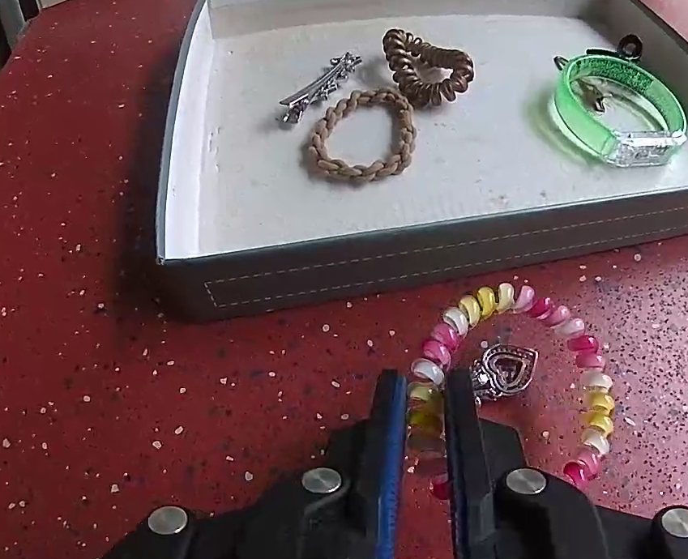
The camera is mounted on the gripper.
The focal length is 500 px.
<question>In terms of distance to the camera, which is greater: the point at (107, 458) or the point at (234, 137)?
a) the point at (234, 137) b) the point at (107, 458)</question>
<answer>a</answer>
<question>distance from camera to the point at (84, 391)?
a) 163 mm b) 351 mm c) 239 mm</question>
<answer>a</answer>
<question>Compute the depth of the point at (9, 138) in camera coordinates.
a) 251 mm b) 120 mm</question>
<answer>a</answer>
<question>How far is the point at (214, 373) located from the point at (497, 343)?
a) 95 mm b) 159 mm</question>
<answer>a</answer>
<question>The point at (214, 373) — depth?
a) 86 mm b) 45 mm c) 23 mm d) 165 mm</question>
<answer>d</answer>
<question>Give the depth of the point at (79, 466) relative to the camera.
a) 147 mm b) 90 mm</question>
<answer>a</answer>
